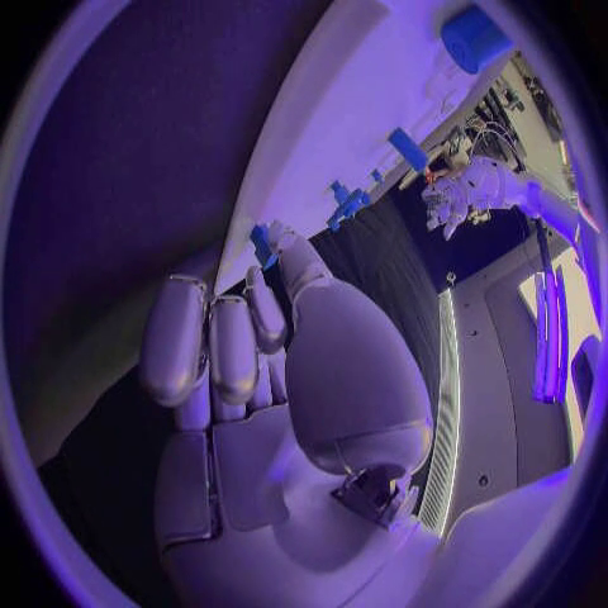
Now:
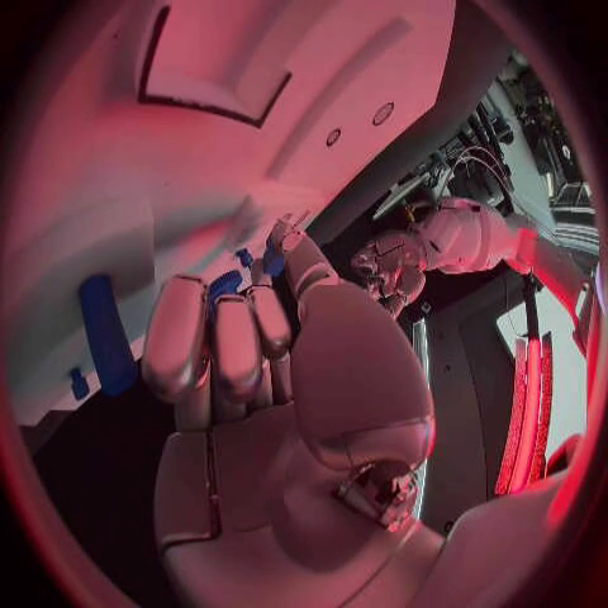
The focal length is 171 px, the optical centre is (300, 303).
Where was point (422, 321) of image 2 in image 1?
[448, 290]
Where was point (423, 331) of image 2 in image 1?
[449, 301]
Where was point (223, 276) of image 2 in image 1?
[358, 190]
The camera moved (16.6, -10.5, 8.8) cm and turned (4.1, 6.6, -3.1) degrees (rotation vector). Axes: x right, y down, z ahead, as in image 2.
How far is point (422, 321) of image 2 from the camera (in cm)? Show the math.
Match in image 1: (448, 290)
Lens distortion: too large to triangulate
Depth by eye ≈ 246.1 cm
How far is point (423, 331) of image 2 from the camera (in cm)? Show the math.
Match in image 1: (449, 301)
Lens distortion: too large to triangulate
Depth by eye ≈ 230.9 cm
